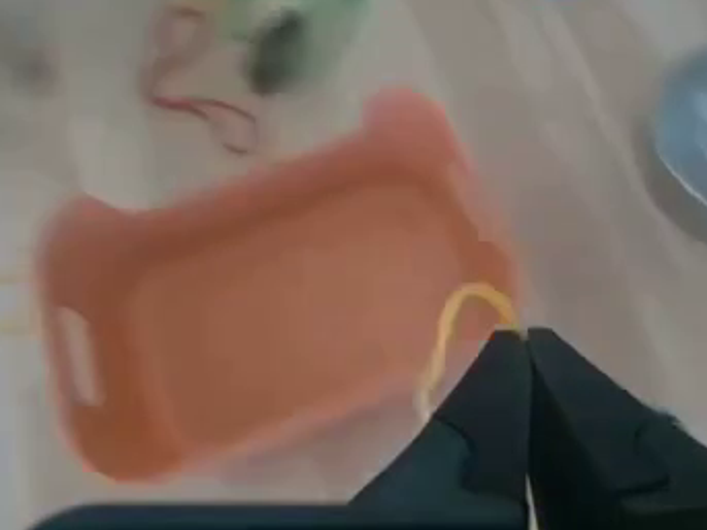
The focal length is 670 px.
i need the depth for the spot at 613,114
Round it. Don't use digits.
forty-one centimetres
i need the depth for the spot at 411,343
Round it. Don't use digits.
thirty-seven centimetres
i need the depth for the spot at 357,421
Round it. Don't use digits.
thirty-six centimetres
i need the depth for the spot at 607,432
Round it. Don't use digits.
seven centimetres
